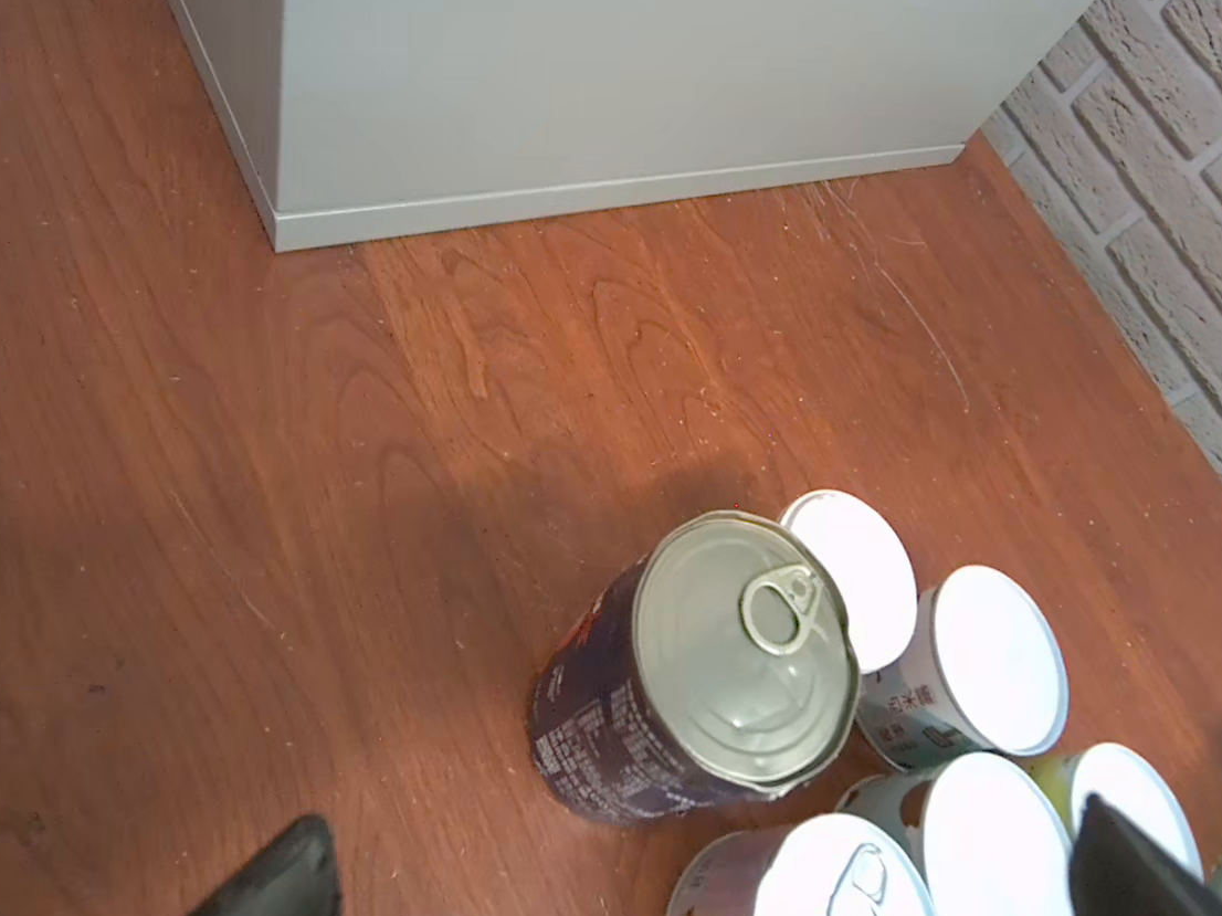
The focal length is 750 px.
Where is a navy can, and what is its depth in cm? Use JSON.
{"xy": [693, 703], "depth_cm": 19.9}
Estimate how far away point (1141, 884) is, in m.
0.079
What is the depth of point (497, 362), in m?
0.342
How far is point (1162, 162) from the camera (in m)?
0.640
